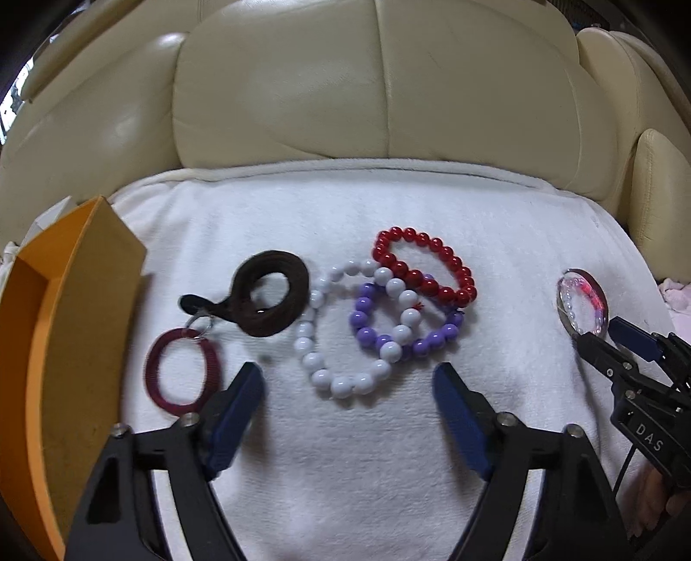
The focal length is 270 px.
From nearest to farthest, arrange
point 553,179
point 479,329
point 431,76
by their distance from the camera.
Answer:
point 479,329 → point 431,76 → point 553,179

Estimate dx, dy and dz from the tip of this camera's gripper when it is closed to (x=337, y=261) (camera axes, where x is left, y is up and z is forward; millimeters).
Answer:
(5, 56, 27)

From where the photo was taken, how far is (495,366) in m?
0.120

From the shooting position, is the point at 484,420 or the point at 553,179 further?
the point at 553,179

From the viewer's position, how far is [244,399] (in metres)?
0.090

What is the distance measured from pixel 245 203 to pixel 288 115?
0.096 meters

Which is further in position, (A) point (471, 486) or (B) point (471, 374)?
(B) point (471, 374)

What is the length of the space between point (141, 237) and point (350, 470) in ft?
0.781

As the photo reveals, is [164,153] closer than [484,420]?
No

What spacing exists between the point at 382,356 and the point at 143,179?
1.090ft

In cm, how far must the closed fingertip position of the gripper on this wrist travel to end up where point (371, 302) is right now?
3.5

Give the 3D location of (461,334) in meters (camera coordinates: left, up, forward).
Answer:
(-0.062, -0.020, 0.131)

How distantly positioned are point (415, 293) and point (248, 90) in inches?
9.61

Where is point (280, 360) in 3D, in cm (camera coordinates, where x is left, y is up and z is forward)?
(3.2, -3.1, 12.4)

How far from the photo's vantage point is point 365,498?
9.0 cm

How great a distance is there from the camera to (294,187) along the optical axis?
0.206 metres

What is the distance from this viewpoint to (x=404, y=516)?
0.276ft

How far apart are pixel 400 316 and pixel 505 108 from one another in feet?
0.826

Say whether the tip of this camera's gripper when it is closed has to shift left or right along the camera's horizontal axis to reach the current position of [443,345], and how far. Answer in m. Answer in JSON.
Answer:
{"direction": "right", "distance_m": 0.048}

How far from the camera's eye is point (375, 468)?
0.317 ft

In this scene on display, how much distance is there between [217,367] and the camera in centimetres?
11.6

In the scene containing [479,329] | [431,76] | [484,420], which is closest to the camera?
[484,420]

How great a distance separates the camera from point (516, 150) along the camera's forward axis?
0.212m

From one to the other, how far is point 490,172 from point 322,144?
172 mm

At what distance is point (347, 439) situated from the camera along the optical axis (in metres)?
0.104

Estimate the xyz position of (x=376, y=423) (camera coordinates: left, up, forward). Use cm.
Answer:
(-1.4, -5.6, 10.8)

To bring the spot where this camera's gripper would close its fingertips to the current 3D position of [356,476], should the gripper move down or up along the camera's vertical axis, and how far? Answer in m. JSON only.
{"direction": "down", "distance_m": 0.043}
